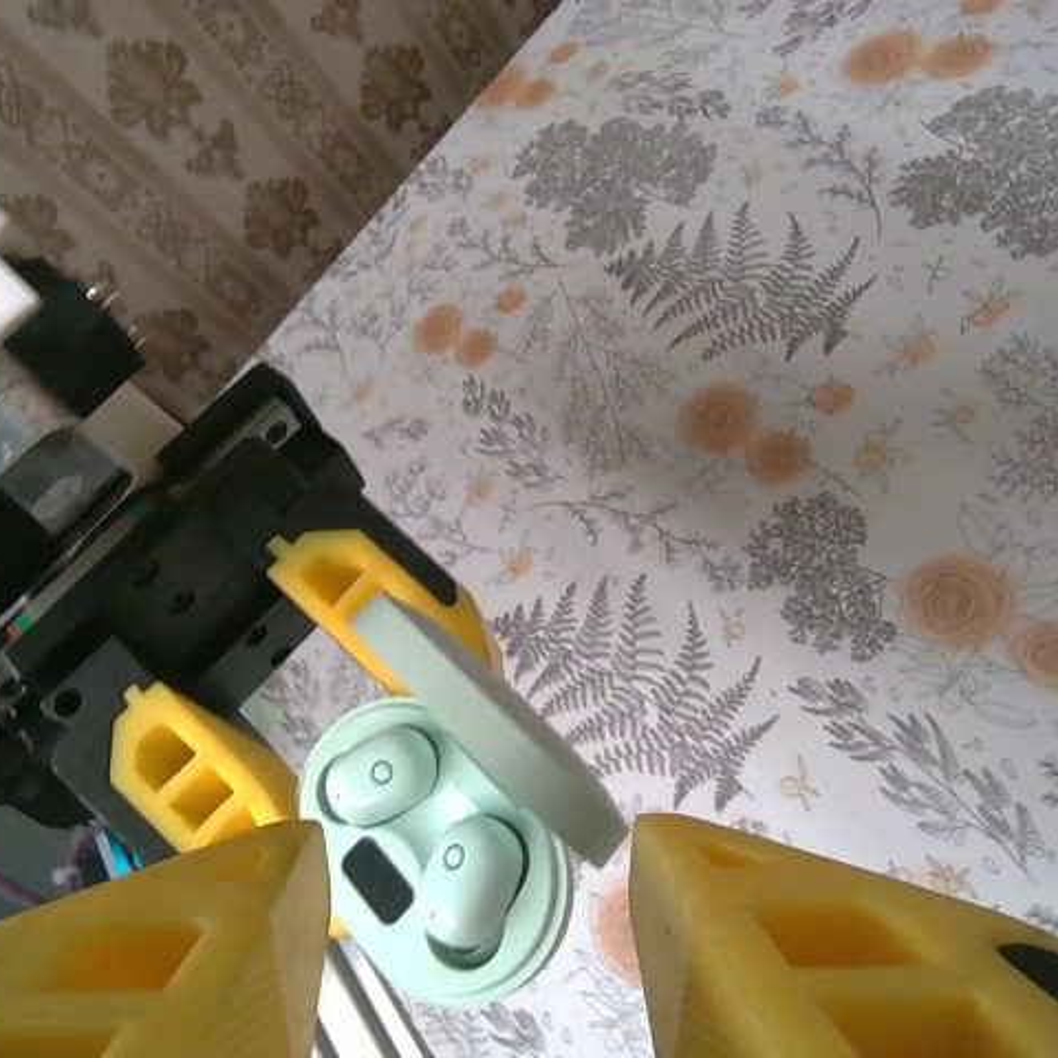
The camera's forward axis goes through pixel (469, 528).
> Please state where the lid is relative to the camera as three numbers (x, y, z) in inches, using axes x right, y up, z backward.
0.0, -1.0, -5.0
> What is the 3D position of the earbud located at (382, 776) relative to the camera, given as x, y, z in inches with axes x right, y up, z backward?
-0.6, -1.8, -6.2
